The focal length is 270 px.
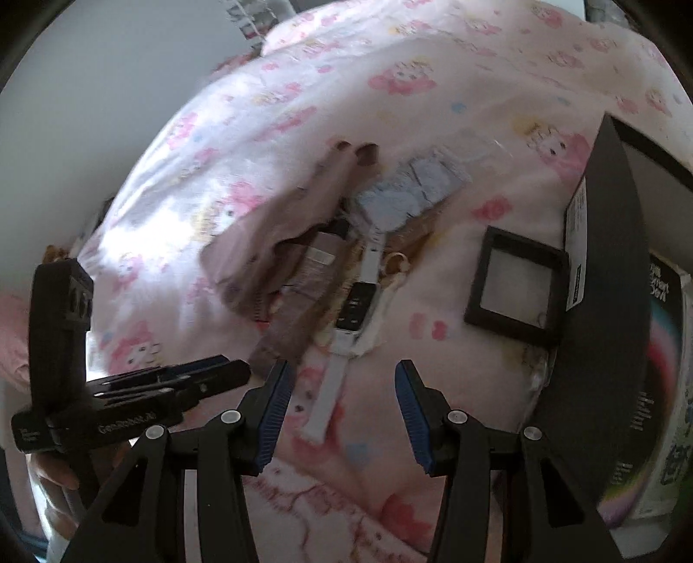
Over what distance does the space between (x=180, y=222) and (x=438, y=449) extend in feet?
1.163

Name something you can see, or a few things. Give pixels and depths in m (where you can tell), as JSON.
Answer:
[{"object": "pale blue packet", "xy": [407, 191], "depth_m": 0.202}, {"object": "black box", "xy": [607, 303]}, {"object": "black booklet", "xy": [663, 360]}, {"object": "white smartwatch", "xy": [353, 312], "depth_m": 0.192}]

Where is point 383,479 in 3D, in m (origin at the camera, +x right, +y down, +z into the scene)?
(0.025, 0.117, 0.140)

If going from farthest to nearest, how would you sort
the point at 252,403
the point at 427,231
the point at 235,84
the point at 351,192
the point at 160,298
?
the point at 235,84
the point at 160,298
the point at 351,192
the point at 427,231
the point at 252,403

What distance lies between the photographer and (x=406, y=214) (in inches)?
7.71

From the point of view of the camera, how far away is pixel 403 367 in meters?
0.110

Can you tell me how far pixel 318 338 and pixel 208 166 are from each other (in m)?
0.306

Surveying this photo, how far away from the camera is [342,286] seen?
0.207 metres

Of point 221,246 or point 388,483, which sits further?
point 221,246

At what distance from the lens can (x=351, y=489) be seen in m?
0.143

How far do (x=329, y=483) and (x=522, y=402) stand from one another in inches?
5.33

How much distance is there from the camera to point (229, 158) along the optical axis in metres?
0.293

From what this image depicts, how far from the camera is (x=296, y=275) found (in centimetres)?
21.8

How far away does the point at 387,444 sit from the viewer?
14.8 centimetres

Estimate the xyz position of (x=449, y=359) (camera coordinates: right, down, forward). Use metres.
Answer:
(0.066, 0.040, 0.155)

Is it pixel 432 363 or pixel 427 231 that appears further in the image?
pixel 427 231

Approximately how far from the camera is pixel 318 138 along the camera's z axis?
0.859 feet

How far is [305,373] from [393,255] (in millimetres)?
111
